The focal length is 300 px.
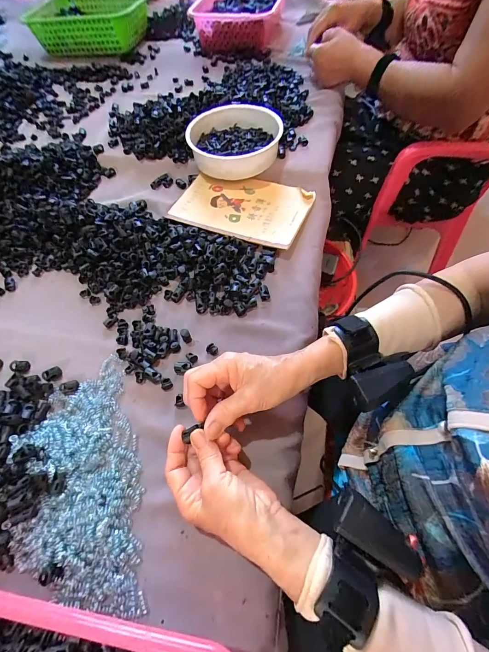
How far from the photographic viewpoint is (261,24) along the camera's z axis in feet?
2.589

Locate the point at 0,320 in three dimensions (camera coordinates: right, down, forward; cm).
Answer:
(-33.8, -0.8, 41.1)

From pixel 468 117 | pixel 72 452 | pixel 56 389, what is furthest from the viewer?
pixel 468 117

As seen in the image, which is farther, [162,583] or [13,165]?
[13,165]

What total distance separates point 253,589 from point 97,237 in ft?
1.511

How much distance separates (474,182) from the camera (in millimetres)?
694

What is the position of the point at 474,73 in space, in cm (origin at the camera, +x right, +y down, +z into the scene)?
(38.4, -42.2, 52.6)

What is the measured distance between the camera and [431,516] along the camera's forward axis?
0.852ft

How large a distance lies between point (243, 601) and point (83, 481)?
0.610ft

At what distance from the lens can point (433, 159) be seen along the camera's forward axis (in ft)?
2.158

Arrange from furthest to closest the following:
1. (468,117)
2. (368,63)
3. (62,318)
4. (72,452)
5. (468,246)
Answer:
(468,246) > (368,63) > (468,117) > (62,318) > (72,452)

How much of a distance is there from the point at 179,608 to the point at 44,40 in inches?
47.90

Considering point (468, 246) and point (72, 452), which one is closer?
point (72, 452)

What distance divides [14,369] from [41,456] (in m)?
0.131

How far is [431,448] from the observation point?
0.285 meters

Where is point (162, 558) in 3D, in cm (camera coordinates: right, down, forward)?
(-7.6, 21.4, 27.0)

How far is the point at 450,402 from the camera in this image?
246mm

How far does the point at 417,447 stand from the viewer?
289 mm

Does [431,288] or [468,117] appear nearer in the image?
[431,288]

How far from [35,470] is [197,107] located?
0.644m

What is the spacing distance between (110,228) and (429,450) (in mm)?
488

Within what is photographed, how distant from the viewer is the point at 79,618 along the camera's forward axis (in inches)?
7.84

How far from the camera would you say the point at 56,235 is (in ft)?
1.526
